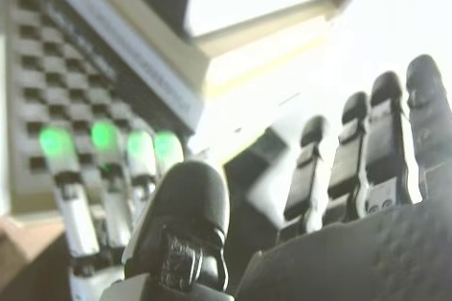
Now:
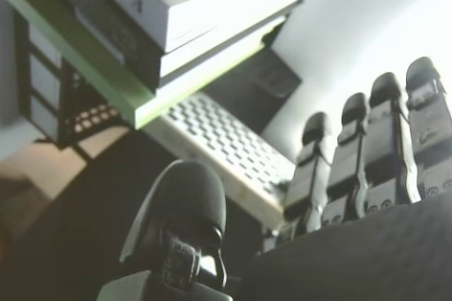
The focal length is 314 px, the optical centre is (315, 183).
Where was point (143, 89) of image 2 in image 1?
hidden
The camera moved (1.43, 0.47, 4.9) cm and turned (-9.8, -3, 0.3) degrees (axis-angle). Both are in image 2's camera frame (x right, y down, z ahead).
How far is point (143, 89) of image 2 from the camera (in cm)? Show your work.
Match in image 1: hidden, so can't triangulate
Depth ≈ 22.8 cm
